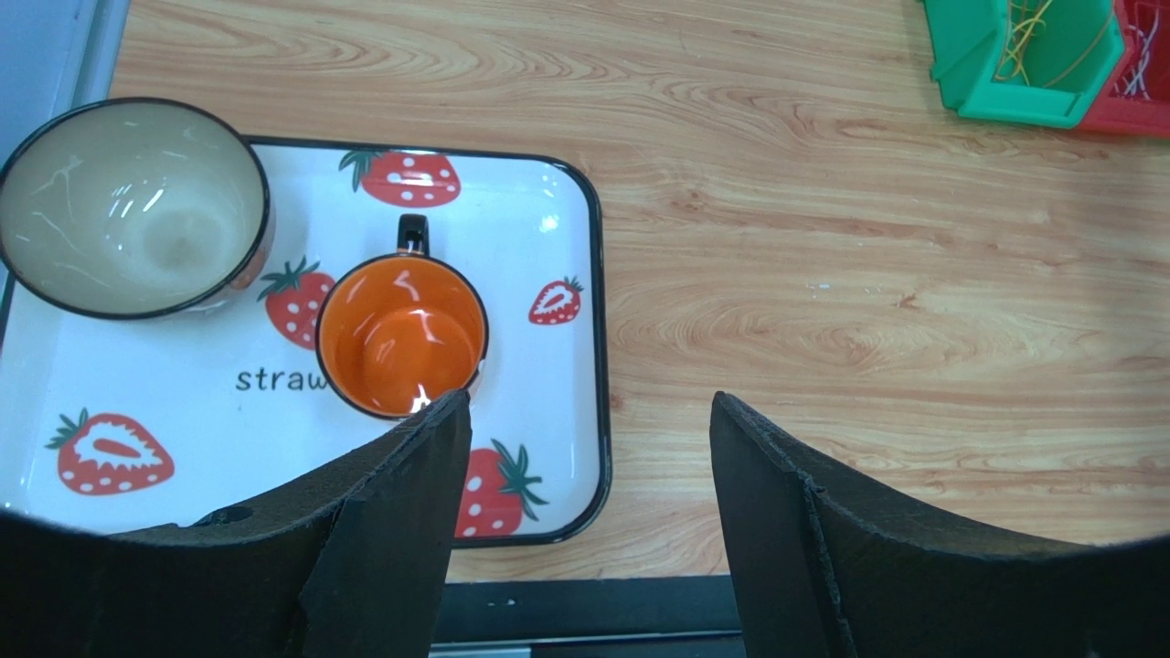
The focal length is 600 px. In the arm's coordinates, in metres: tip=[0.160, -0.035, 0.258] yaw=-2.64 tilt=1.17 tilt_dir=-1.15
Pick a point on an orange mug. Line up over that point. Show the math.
Orange mug: pixel (404, 316)
Where the gripper would land: (518, 468)
Gap right in the image ≈ -0.079 m
Gap up in the image ≈ 0.093 m
Image right, in the arm's axes = (cos(yaw), sin(yaw)) = (cos(-2.64), sin(-2.64)) = (-0.877, -0.481)
Image up, in the arm's axes = (-sin(yaw), cos(yaw)) = (0.481, -0.877)
Move = gap right * image right + gap up * image up = -0.079 * (-0.877, -0.481) + 0.093 * (0.481, -0.877) = (0.114, -0.044) m
Goal = tip + move = (0.160, -0.035) + (0.114, -0.044) = (0.274, -0.079) m
Length of the move = sqrt(0.114^2 + (-0.044)^2) = 0.122 m
Lined up to begin with (within 0.02 m)? 0.122 >= 0.02, so no
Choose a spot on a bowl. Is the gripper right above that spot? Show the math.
Bowl: pixel (135, 206)
Where the gripper would land: (518, 468)
Gap right in the image ≈ -0.237 m
Gap up in the image ≈ 0.145 m
Image right, in the arm's axes = (cos(yaw), sin(yaw)) = (cos(-2.64), sin(-2.64)) = (-0.877, -0.481)
Image up, in the arm's axes = (-sin(yaw), cos(yaw)) = (0.481, -0.877)
Move = gap right * image right + gap up * image up = -0.237 * (-0.877, -0.481) + 0.145 * (0.481, -0.877) = (0.278, -0.013) m
Goal = tip + move = (0.160, -0.035) + (0.278, -0.013) = (0.438, -0.048) m
Length of the move = sqrt(0.278^2 + (-0.013)^2) = 0.278 m
Lined up (within 0.02 m)? 0.278 >= 0.02, so no
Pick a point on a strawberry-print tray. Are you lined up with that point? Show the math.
Strawberry-print tray: pixel (168, 414)
Where the gripper would land: (518, 468)
Gap right in the image ≈ -0.211 m
Gap up in the image ≈ 0.027 m
Image right, in the arm's axes = (cos(yaw), sin(yaw)) = (cos(-2.64), sin(-2.64)) = (-0.877, -0.481)
Image up, in the arm's axes = (-sin(yaw), cos(yaw)) = (0.481, -0.877)
Move = gap right * image right + gap up * image up = -0.211 * (-0.877, -0.481) + 0.027 * (0.481, -0.877) = (0.198, 0.078) m
Goal = tip + move = (0.160, -0.035) + (0.198, 0.078) = (0.358, 0.043) m
Length of the move = sqrt(0.198^2 + 0.078^2) = 0.213 m
Lined up (within 0.02 m)? 0.213 >= 0.02, so no
